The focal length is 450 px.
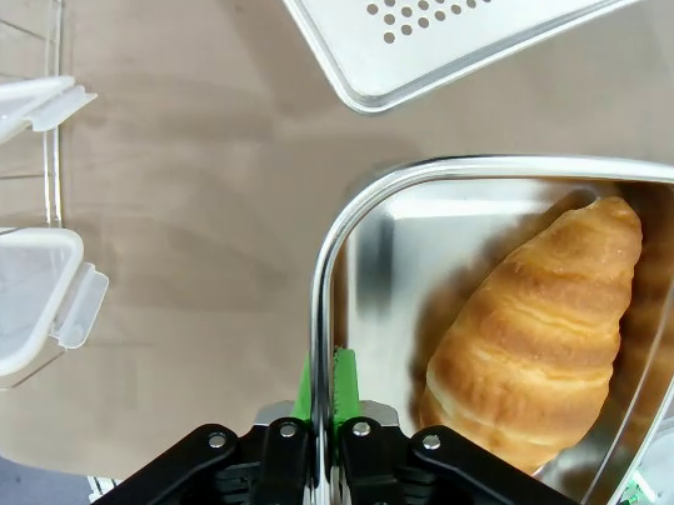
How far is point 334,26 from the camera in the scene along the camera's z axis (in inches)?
12.29

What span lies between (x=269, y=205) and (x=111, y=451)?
28.6 cm

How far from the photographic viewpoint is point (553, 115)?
1.106 feet

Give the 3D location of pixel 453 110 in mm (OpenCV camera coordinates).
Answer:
(91, -109, 332)

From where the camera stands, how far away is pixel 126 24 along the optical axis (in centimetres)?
29.9

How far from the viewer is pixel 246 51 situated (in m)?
0.312

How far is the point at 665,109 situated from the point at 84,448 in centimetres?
66.0

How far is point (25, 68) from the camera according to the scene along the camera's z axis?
29.6 centimetres

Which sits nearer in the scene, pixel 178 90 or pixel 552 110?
pixel 178 90

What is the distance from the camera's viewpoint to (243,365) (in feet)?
1.187

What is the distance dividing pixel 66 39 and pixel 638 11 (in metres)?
0.515

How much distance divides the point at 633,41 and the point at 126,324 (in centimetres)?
52.3

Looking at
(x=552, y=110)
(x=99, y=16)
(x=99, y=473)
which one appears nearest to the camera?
(x=99, y=16)

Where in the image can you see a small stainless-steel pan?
[389, 264]

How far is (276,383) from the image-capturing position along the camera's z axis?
1.204 feet

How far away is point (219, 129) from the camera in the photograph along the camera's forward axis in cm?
32.2

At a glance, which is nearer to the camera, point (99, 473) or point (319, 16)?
point (319, 16)

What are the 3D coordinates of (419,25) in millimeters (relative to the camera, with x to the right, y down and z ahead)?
(65, -174, 316)
